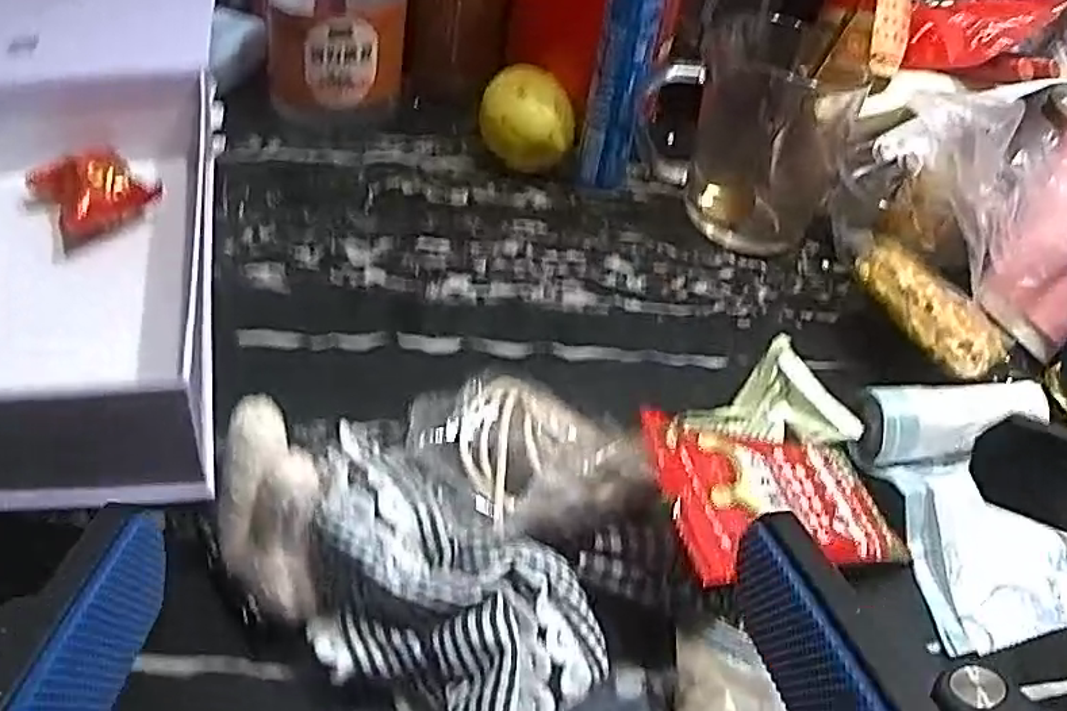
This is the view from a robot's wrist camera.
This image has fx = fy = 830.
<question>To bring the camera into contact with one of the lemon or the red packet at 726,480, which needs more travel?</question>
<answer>the lemon</answer>
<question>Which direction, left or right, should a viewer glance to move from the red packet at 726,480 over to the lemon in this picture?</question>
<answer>left</answer>
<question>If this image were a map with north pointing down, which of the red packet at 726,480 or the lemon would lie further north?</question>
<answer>the red packet</answer>
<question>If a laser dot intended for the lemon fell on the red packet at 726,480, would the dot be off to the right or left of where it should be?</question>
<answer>right</answer>
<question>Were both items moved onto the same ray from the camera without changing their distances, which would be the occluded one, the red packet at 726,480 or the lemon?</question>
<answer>the lemon</answer>
